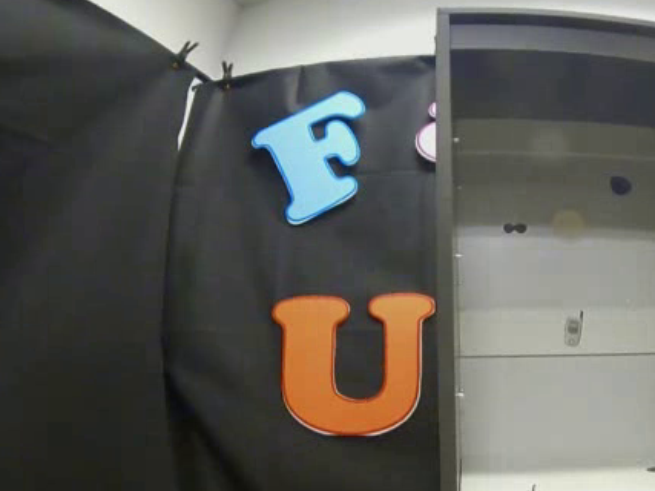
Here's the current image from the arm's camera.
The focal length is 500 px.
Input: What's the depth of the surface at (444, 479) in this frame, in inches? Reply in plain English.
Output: Looking through the camera, the surface at (444, 479) is about 14.0 inches away.
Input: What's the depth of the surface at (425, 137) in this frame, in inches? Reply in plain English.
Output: Looking through the camera, the surface at (425, 137) is about 39.5 inches away.
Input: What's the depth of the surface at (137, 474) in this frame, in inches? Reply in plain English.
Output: Looking through the camera, the surface at (137, 474) is about 30.3 inches away.
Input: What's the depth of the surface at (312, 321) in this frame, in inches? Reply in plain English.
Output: Looking through the camera, the surface at (312, 321) is about 35.0 inches away.
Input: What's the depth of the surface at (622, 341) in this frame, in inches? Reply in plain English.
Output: Looking through the camera, the surface at (622, 341) is about 22.6 inches away.
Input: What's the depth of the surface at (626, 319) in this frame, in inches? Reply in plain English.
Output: Looking through the camera, the surface at (626, 319) is about 22.9 inches away.
